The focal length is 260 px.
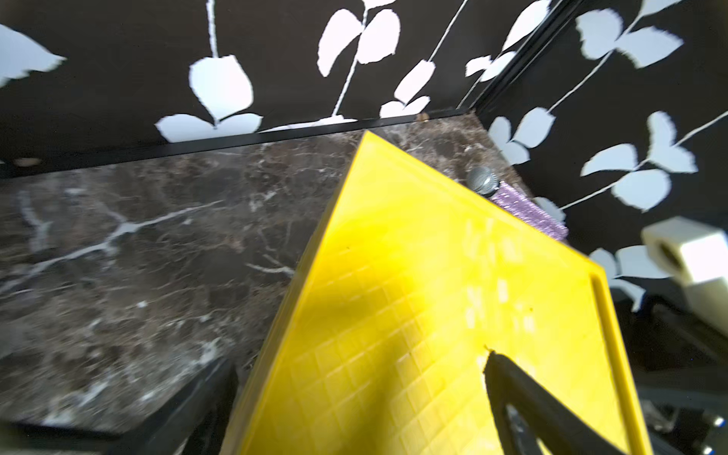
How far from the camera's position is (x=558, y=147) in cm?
62.8

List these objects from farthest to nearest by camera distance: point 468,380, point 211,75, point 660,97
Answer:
point 660,97 → point 211,75 → point 468,380

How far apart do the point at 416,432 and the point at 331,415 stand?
0.039 metres

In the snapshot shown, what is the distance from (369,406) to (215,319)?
0.238 metres

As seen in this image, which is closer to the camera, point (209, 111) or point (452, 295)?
point (452, 295)

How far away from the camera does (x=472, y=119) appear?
68.1 centimetres

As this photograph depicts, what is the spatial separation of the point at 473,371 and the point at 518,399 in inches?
2.47

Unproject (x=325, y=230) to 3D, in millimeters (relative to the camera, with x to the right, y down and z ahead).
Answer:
(-21, 1, 135)

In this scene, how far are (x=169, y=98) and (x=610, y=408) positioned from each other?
1.634ft

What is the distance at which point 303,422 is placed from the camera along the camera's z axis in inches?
3.88

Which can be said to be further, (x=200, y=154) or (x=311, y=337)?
(x=200, y=154)

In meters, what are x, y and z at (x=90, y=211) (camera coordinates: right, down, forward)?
(-0.303, -0.016, 0.274)

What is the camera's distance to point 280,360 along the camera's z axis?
10.2 cm

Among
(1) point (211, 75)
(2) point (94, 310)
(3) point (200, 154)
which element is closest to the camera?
(2) point (94, 310)

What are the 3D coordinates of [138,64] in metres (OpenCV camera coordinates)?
(-0.250, -0.169, 0.272)

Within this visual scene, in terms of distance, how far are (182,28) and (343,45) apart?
20.2 cm

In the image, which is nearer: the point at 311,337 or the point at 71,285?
the point at 311,337

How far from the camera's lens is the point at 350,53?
1.271 feet

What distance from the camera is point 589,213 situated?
24.37 inches

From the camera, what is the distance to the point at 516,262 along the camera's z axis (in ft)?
0.601

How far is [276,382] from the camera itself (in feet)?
0.326

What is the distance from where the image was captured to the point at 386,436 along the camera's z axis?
10.8 cm

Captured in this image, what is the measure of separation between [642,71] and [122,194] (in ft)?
2.852
